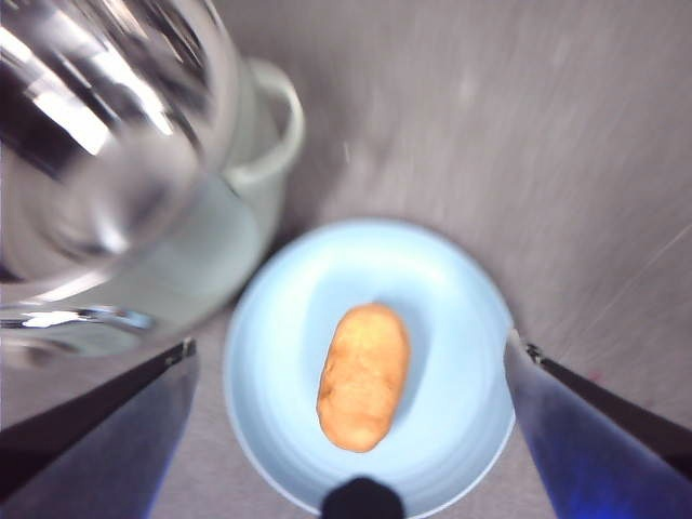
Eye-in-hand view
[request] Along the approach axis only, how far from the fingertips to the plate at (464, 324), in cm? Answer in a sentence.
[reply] For the fingertips to be even with the plate at (464, 324), the arm must advance 19.7 cm.
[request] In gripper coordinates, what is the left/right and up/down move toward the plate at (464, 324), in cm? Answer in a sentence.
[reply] The in-plane displacement from the gripper axis to the plate at (464, 324) amounts to 8.0 cm right and 10.1 cm down.
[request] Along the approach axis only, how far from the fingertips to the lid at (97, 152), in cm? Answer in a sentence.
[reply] For the fingertips to be even with the lid at (97, 152), the arm must advance 29.2 cm.
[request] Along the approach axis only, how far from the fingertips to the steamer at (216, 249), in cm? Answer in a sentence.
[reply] For the fingertips to be even with the steamer at (216, 249), the arm must advance 16.7 cm.
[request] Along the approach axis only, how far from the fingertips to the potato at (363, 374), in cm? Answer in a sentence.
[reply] For the fingertips to be even with the potato at (363, 374), the arm must advance 13.7 cm.
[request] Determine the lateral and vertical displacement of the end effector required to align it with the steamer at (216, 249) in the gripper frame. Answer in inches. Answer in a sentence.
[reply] In the gripper's frame, pointing the fingers straight at the steamer at (216, 249) calls for a shift of 3.3 in left and 1.2 in down.
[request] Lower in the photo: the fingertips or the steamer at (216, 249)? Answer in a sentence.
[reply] The fingertips are lower in the photo.
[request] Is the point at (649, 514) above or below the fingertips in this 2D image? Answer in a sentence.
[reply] The point at (649, 514) appears below the fingertips in the 2D image.
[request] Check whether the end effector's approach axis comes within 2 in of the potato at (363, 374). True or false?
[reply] false
